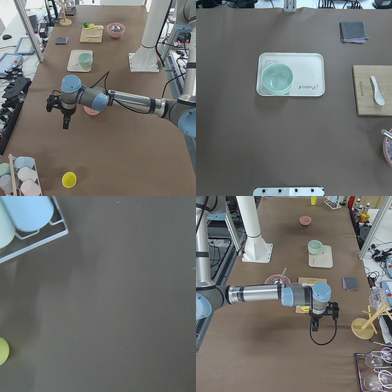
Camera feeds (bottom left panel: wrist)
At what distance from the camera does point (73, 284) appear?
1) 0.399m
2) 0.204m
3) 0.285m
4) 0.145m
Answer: 1) 0.399m
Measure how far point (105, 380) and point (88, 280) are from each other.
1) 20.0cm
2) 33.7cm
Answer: 1) 20.0cm
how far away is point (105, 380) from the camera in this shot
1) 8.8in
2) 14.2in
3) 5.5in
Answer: 2) 14.2in
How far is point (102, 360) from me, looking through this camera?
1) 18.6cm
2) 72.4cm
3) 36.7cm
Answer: 3) 36.7cm
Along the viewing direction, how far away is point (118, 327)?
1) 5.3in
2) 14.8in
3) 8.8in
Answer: 2) 14.8in
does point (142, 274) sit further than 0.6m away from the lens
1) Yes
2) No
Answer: 2) No
